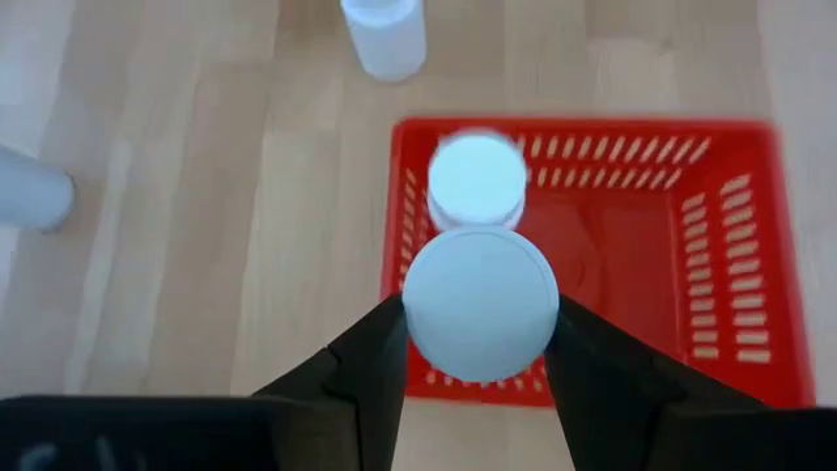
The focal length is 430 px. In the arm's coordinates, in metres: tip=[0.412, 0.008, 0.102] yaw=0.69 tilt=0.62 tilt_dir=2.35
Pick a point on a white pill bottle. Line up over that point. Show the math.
White pill bottle: pixel (480, 304)
Spot straight below the gripper: (461, 313)
Offset right in the image ≈ 0.004 m
Offset up in the image ≈ 0.000 m
Image right, in the arm's axes = (cos(yaw), sin(yaw)) = (cos(0.69), sin(0.69)) = (0.771, 0.637)
Image up, in the arm's axes = (-sin(yaw), cos(yaw)) = (-0.637, 0.771)
Move = offset right × image right + offset up × image up = 0.004 × (0.771, 0.637) + 0.000 × (-0.637, 0.771) = (0.003, 0.003) m
Goal = tip + move = (0.412, 0.008) + (0.003, 0.003) = (0.415, 0.011) m
Length of the move = √(0.003² + 0.003²) = 0.004 m
Lined up to begin with (within 0.02 m)? 0.004 < 0.02, so yes
